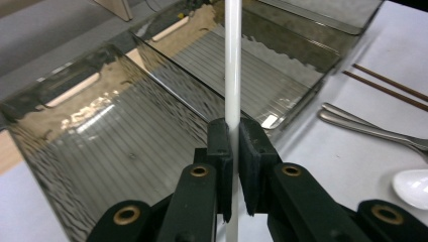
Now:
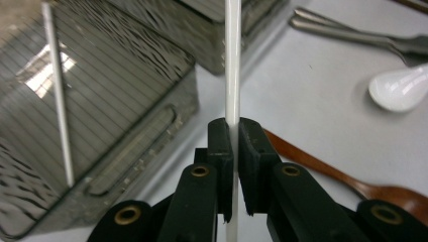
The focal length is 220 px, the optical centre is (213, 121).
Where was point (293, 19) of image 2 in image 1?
[321, 113]
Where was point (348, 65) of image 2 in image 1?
[372, 158]
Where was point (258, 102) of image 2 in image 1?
hidden
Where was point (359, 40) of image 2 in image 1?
[381, 137]
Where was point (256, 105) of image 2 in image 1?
hidden
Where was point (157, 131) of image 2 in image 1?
hidden
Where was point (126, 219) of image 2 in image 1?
on the gripper
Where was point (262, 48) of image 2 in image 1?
[295, 136]
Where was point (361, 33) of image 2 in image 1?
[383, 132]
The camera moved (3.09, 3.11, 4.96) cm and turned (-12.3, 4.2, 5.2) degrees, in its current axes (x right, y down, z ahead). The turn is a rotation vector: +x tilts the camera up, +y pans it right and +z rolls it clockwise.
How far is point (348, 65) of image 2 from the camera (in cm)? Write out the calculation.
Match in image 1: (372, 158)
Lens distortion: small
Corrected for the turn = (372, 158) rotated by (12.3, -4.2, -5.2) degrees = (348, 97)
Parallax in y = 97 - 65 = 32 px
Pixels from centre = 97 - 121 = -24 px
Depth = (focal length * move down - pixels from centre * move ahead) / parallax = (220 * 3.11 - (-24) * 4.96) / 32 = (684.2 - (-119.04)) / 32 = 803.24 / 32 = 25.1 cm
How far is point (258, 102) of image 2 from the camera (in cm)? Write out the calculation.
Match in image 1: hidden, so can't triangulate
Estimated depth ≈ 22.8 cm
